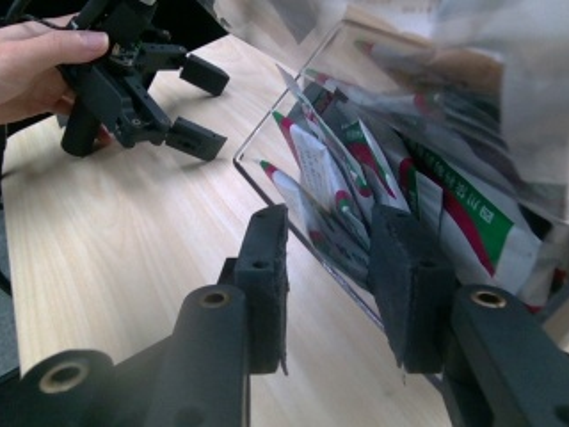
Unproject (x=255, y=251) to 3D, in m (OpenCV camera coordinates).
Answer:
(-0.006, 0.008, 0.084)

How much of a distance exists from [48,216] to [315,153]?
253mm

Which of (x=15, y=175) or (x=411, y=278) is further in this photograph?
(x=15, y=175)

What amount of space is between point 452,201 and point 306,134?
0.07 metres

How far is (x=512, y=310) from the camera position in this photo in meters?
0.07

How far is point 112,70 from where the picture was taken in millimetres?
275

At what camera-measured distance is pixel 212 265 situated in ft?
0.78

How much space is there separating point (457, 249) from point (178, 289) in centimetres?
17.5

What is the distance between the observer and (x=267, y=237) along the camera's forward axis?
90 millimetres

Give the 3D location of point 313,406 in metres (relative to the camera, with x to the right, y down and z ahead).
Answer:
(0.013, 0.086, 0.172)

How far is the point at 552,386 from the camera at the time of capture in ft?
0.16

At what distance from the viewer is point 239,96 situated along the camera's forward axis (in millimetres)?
368

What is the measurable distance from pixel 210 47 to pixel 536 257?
44.4 centimetres

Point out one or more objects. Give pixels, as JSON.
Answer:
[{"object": "clear box wall", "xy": [470, 80]}]

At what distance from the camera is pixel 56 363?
2.30 inches

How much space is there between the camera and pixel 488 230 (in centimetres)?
9.8

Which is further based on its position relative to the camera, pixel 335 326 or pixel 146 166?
pixel 146 166

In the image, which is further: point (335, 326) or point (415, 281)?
point (335, 326)
